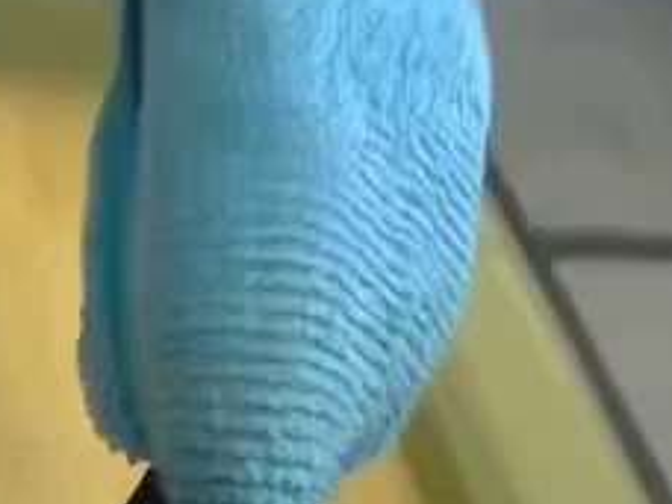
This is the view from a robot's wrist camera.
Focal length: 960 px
Please give distance of the spot at pixel <172, 45> from the spot at pixel <635, 110>. [centimetres]
about 244.5 cm
What is the depth value of the spot at pixel <635, 110>? [centimetres]
about 242.9 cm
nearer the camera? the spot at pixel <532, 166> or the spot at pixel <417, 175>
the spot at pixel <417, 175>
